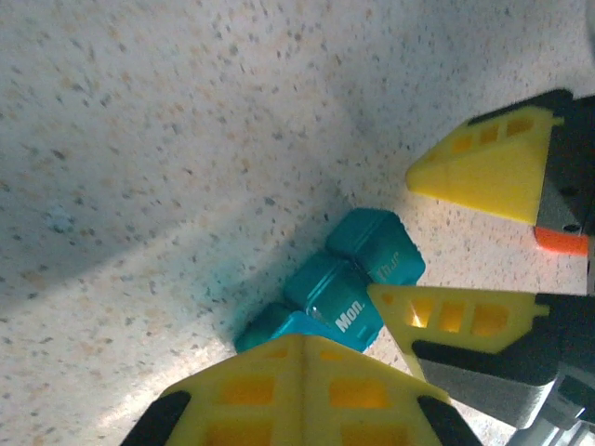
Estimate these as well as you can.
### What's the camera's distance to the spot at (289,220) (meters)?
About 0.154 meters.

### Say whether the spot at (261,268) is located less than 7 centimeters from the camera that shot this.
No.

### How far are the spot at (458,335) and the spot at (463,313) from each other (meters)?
About 0.008 meters.

